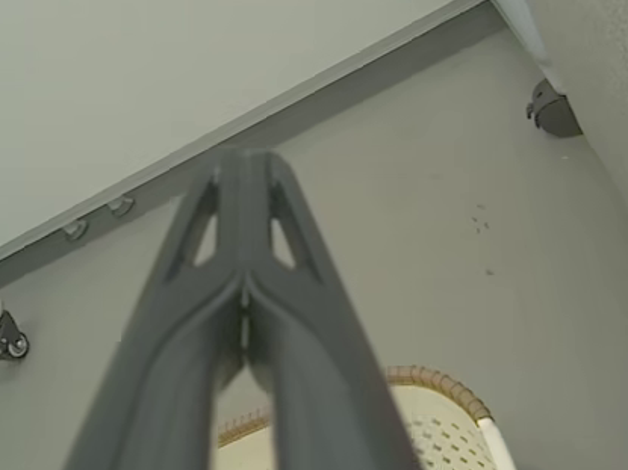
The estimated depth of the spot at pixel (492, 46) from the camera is 86.4cm.
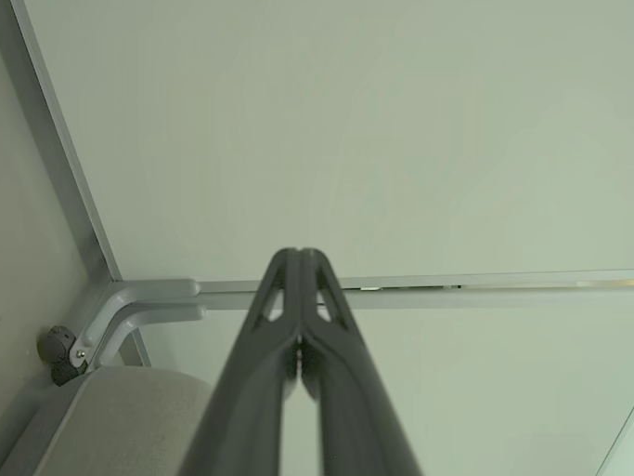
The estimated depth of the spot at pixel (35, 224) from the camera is 75.0cm.
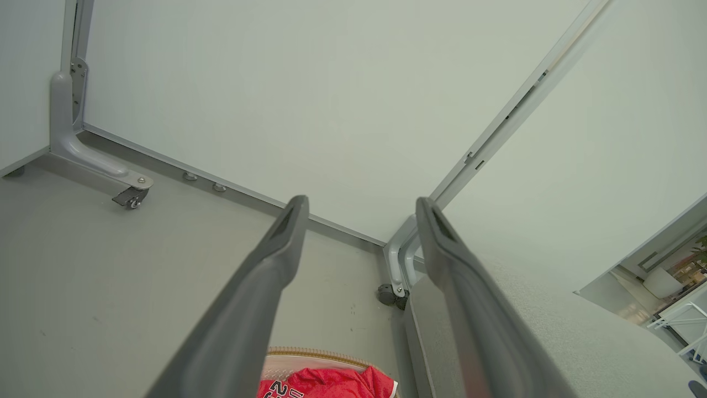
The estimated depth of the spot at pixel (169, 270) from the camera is 57.4cm.
